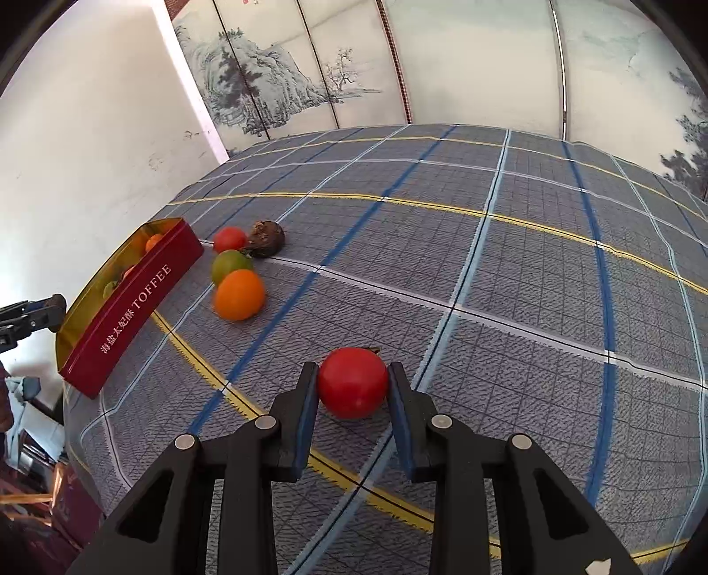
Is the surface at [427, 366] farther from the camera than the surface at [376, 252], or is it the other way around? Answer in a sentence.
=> Looking at the surface at [427, 366] and the surface at [376, 252], the one further back is the surface at [376, 252].
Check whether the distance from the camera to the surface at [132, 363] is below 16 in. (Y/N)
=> Y
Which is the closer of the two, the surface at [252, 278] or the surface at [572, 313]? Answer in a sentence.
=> Of the surface at [572, 313] and the surface at [252, 278], the one nearer the lens is the surface at [572, 313].
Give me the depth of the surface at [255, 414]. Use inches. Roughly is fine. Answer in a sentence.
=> From the viewpoint of this photo, the surface at [255, 414] is 5 in away.
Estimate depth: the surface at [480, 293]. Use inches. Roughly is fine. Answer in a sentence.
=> From the lens, the surface at [480, 293] is about 6 in away.
